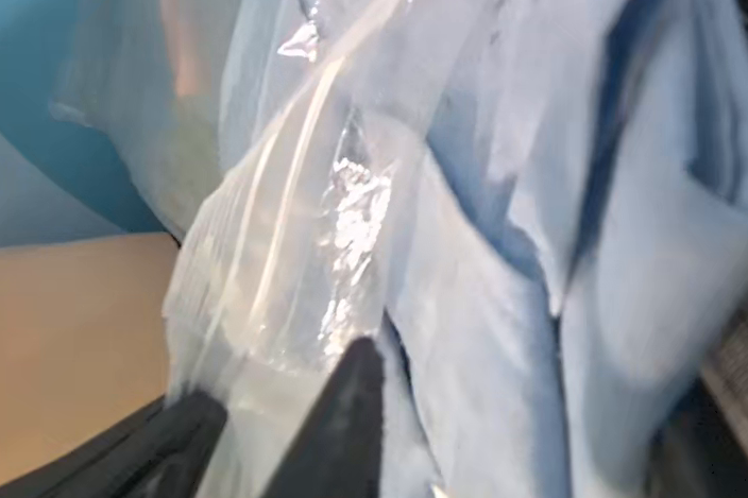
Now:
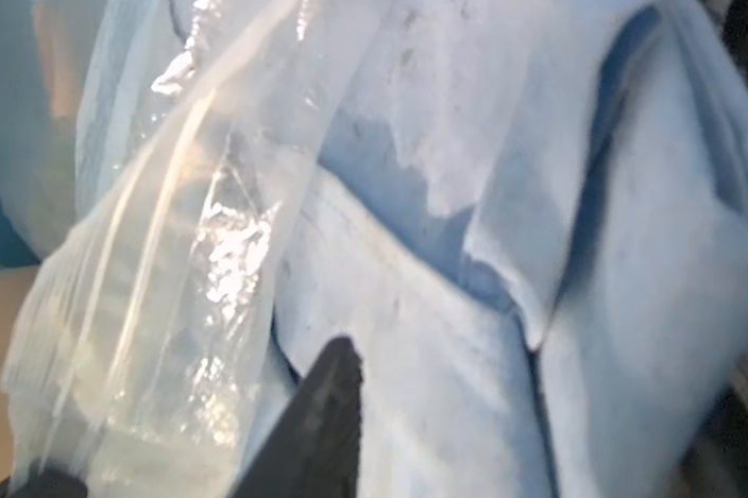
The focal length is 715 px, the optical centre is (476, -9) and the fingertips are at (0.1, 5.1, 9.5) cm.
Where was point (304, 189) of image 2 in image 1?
[406, 152]
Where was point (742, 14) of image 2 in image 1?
out of view
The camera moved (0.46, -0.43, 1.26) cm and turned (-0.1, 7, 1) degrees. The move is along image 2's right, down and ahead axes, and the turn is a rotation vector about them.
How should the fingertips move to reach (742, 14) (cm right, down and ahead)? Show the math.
Match in image 1: out of view, so can't triangulate
Depth by eye ≈ 13.2 cm
Right of the camera = (x − centre x) × depth ÷ focal length = (742 − 476) × 13.2 ÷ 715 = 4.9 cm
Down from the camera = (y − centre y) × depth ÷ focal length = (14 − (-9)) × 13.2 ÷ 715 = 0.4 cm
From the fingertips = (right, down, depth) − fingertips = (4.9, 0.4, 13.2) − (0.1, 5.1, 9.5) = (4.8, -4.7, 3.7) cm
Between the fingers? no
